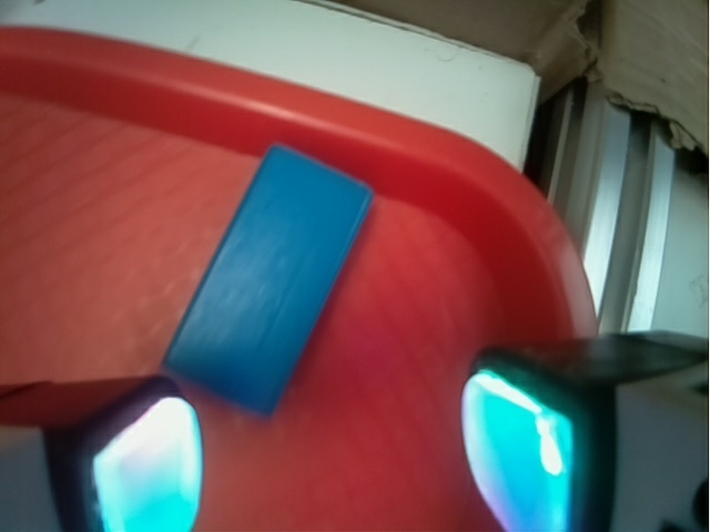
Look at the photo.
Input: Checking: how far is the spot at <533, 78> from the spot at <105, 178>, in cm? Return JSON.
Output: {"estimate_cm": 13.6}
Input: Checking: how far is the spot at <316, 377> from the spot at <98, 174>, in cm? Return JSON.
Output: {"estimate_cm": 8.3}
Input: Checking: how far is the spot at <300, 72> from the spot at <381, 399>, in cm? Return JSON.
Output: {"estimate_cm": 9.8}
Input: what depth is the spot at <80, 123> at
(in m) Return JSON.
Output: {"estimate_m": 0.100}
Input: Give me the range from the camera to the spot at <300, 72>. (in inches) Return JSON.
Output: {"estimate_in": 4.2}
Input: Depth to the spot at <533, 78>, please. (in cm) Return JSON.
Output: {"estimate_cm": 11.6}
